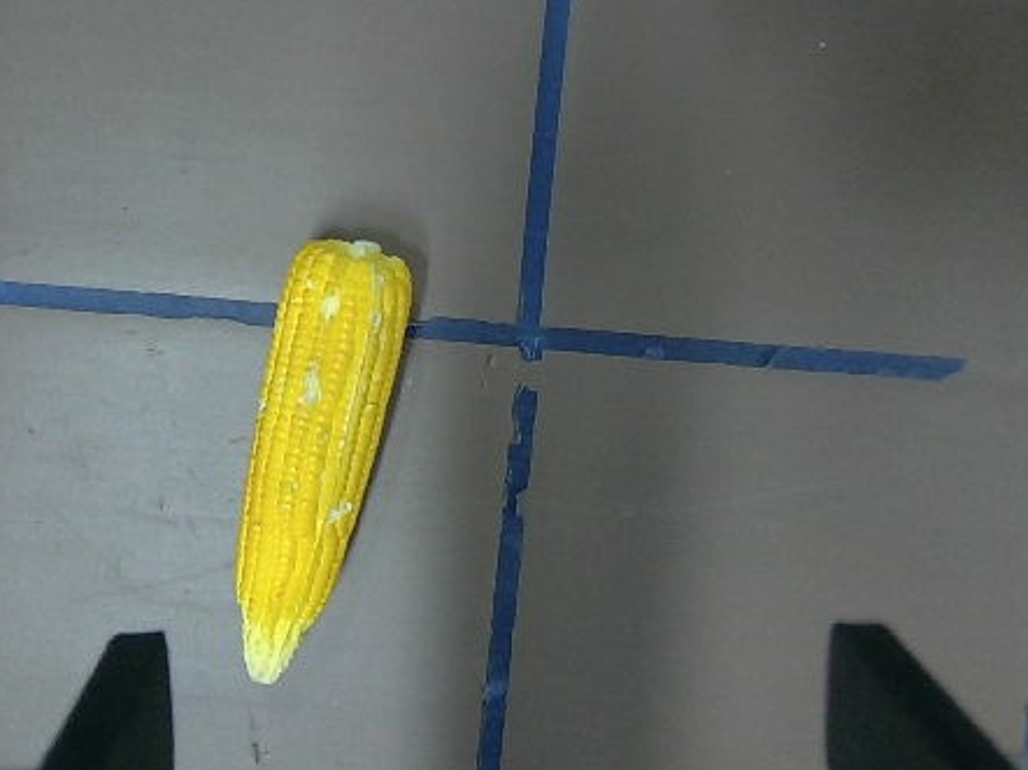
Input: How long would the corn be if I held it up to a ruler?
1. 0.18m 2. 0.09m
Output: 1
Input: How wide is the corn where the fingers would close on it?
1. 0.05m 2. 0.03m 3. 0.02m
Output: 1
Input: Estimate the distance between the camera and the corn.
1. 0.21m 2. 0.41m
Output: 2
